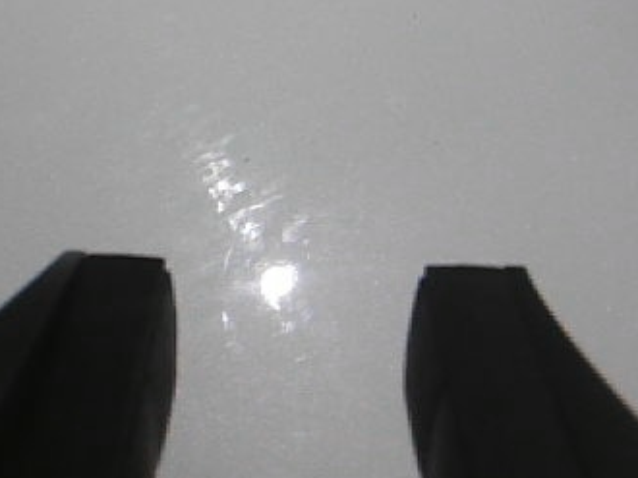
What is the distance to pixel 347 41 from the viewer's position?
448 mm

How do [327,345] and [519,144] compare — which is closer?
[327,345]

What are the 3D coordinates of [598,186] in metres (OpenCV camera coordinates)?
(0.114, -0.022, 0.393)

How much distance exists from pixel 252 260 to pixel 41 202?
0.328 ft

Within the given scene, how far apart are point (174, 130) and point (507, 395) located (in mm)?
348

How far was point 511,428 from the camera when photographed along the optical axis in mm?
90

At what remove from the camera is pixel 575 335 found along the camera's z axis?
0.359 meters

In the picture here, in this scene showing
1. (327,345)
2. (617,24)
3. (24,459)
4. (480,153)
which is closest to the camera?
(24,459)

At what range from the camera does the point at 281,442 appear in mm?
347

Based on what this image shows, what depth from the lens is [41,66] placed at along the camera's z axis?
0.456 metres

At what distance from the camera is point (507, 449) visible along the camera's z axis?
0.287ft

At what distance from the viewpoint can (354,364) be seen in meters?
0.360

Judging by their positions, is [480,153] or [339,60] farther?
[339,60]

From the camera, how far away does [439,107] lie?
42.2 cm

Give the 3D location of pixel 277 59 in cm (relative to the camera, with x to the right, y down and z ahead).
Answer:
(-2.0, -8.5, 44.6)

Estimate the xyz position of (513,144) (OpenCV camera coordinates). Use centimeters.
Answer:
(8.3, -4.1, 40.7)

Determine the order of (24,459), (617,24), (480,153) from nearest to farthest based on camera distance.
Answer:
(24,459) < (480,153) < (617,24)

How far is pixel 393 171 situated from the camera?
40.5cm

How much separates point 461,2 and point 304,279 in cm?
16.9

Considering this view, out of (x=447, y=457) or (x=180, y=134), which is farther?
(x=180, y=134)

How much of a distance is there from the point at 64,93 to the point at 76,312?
0.360 meters

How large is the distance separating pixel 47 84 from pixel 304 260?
16.3 cm

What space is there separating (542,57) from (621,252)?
106 millimetres
